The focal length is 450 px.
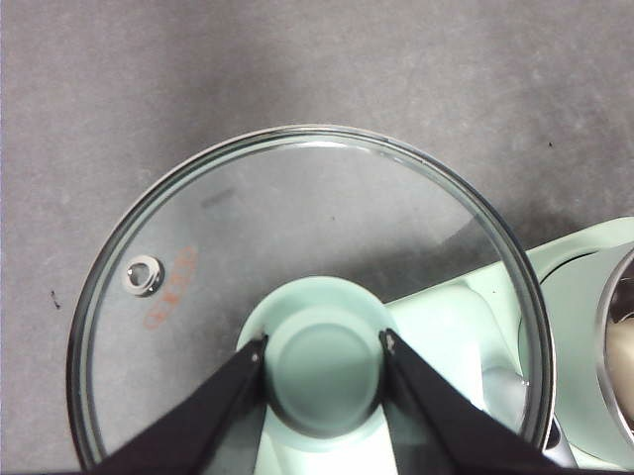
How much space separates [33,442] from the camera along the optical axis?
335 millimetres

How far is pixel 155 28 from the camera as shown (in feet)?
1.363

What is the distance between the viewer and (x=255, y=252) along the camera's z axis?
14.89 inches

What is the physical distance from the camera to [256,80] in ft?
1.363

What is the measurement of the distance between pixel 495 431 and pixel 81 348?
124 millimetres

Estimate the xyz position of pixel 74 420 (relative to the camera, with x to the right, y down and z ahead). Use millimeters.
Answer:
(-76, 56, 138)

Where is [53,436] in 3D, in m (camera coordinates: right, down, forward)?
(-0.203, 0.149, 0.338)

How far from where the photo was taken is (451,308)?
0.984 ft

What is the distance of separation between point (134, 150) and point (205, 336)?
17.1 cm

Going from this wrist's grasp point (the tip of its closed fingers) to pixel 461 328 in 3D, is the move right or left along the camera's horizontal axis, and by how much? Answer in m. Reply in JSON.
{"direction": "right", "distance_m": 0.089}

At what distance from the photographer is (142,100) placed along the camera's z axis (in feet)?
1.311

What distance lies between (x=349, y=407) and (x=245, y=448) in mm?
24

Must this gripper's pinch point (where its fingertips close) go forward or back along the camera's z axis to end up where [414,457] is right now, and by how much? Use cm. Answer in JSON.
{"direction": "back", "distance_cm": 3.5}

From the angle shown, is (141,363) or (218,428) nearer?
(218,428)

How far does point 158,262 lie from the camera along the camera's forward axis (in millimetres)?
150

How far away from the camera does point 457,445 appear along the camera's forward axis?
0.071 metres

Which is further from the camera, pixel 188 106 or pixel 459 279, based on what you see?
pixel 188 106

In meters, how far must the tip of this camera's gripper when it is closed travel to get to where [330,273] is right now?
0.262

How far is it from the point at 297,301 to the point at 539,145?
39.6cm

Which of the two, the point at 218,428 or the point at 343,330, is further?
the point at 343,330

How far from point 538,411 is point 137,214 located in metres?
0.146

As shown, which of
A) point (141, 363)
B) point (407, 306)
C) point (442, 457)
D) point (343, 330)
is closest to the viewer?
point (442, 457)

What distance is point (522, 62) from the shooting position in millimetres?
448

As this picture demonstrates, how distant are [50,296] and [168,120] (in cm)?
17.5

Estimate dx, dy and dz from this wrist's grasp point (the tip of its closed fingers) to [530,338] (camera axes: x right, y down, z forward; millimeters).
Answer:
(68, 4, 29)

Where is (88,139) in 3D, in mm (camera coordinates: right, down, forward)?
(-202, -85, 387)

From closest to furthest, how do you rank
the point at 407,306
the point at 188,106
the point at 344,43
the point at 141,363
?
the point at 407,306
the point at 141,363
the point at 188,106
the point at 344,43
